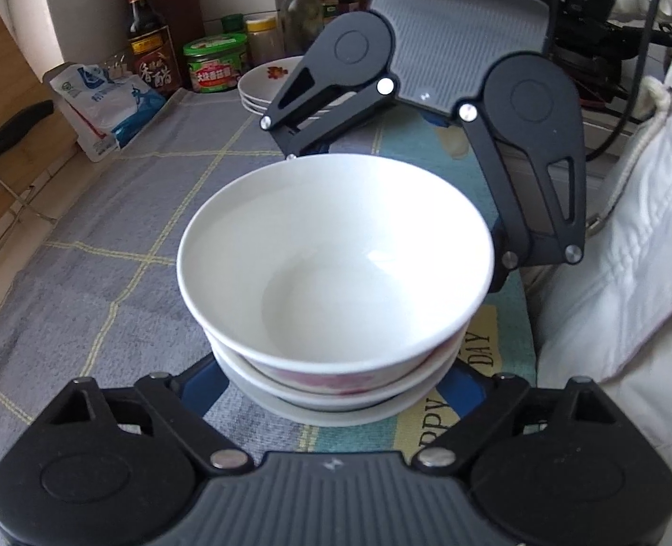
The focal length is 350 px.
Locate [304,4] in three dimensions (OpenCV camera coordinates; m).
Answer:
(-0.050, -0.431, 0.444)

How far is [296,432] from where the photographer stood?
6.64 inches

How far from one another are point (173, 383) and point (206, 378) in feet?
0.056

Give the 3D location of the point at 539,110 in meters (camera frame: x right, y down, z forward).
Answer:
(0.077, -0.062, 0.107)

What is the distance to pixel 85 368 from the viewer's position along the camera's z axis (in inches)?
7.61

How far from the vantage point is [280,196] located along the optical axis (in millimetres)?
155

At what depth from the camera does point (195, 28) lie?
484 mm

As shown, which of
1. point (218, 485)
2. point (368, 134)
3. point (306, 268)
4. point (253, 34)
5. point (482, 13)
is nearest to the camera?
point (218, 485)

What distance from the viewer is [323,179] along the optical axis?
0.153 metres

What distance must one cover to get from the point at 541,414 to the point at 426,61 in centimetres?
13.6

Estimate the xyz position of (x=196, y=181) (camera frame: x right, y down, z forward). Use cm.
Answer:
(-13.9, -9.0, 32.1)

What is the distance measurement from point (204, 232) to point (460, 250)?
99mm

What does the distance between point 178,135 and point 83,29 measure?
30.0 centimetres

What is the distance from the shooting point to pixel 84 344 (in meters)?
0.206

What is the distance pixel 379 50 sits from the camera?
0.434 ft

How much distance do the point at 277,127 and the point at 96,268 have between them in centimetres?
21.0

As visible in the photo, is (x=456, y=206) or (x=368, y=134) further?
(x=368, y=134)

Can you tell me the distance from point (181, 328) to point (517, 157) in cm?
21.1

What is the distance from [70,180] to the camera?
36.6 cm

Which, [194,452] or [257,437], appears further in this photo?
[257,437]

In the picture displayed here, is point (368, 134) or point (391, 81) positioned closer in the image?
point (391, 81)

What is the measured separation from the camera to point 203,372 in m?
0.110

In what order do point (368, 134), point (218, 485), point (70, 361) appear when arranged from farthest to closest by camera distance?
point (368, 134), point (70, 361), point (218, 485)
